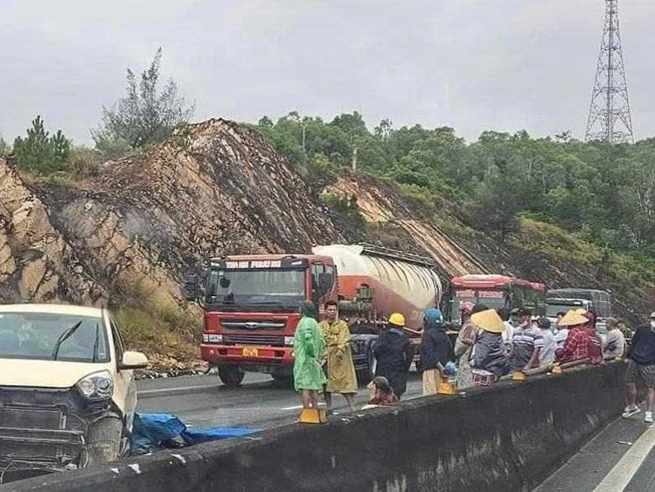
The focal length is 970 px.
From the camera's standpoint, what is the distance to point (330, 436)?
545 centimetres

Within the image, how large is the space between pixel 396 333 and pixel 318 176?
47391 mm

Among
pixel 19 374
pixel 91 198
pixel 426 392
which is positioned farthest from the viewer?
pixel 91 198

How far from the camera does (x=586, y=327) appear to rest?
17206mm

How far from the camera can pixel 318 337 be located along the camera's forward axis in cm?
1228

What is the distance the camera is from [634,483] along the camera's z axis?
9.60 metres

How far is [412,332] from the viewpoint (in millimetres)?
26252

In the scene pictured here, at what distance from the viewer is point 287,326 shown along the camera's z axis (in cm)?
1942

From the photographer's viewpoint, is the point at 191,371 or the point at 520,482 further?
the point at 191,371

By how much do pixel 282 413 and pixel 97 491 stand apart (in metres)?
12.1

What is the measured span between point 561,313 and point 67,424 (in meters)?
29.1

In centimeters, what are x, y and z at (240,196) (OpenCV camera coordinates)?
(-342, -195, 3829)

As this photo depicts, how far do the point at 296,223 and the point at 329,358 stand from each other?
1092 inches

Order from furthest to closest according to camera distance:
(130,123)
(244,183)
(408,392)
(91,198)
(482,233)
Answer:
(482,233) → (130,123) → (244,183) → (91,198) → (408,392)

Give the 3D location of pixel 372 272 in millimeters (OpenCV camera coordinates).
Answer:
(1104, 643, 23634)

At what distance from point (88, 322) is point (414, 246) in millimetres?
46500

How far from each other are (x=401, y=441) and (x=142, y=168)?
3127 centimetres

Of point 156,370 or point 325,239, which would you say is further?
point 325,239

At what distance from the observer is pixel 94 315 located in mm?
9749

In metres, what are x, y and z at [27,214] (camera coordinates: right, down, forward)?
(-8.44, -0.88, 27.28)

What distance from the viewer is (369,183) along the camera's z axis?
63178 mm

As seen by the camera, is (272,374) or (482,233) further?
(482,233)

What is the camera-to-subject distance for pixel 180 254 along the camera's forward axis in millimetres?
33558
